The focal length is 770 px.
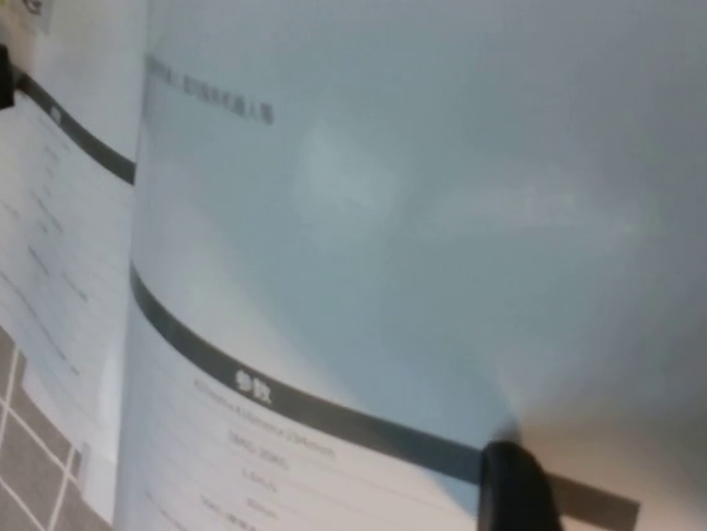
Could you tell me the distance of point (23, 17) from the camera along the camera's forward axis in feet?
0.981

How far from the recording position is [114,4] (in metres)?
0.253

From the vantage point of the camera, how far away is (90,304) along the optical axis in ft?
0.932

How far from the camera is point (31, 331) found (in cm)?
32.4

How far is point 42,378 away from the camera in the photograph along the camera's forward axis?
32.2 cm

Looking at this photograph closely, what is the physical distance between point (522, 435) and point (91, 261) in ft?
0.635

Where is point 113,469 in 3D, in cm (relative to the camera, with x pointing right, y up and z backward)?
(-9.3, -7.9, -29.5)

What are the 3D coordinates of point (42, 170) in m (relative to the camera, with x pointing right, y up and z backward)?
(-0.121, 0.037, -0.300)

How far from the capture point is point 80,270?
0.286 m

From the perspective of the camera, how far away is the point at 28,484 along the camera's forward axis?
1.162ft

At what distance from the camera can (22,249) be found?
321 millimetres

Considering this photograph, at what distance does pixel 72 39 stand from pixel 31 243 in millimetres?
88

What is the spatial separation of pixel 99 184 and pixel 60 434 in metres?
0.124

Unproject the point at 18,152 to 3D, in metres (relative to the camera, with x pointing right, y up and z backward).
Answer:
(-0.136, 0.046, -0.313)

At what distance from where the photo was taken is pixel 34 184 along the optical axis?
1.006ft

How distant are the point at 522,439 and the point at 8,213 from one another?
0.265 m

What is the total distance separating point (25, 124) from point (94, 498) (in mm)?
153

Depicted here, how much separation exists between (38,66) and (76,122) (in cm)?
3.5
